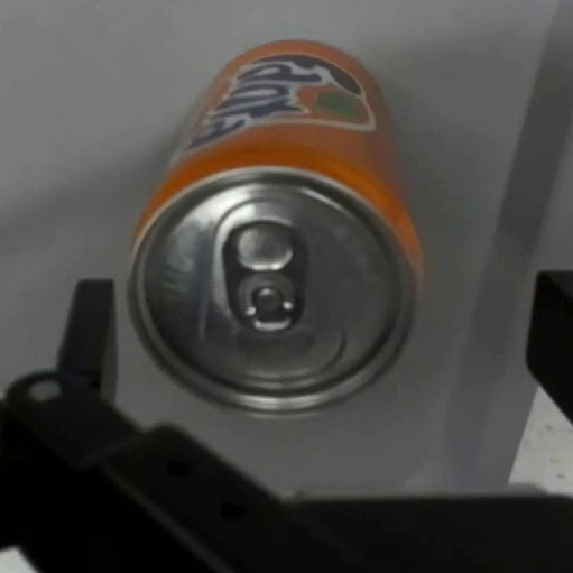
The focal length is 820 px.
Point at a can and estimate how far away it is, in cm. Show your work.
Location: (276, 271)
Edge pixels: (168, 171), (417, 296)
Apparent span = sqrt((417 - 168)^2 + (296 - 171)^2) = 279 px
Real span: about 5.1 cm
Depth = focal length * real span / apparent span = 820 * 5.1 / 279 = 15.0 cm
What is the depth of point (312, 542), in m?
0.077
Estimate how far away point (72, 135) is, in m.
0.260
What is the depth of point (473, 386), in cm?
26.7
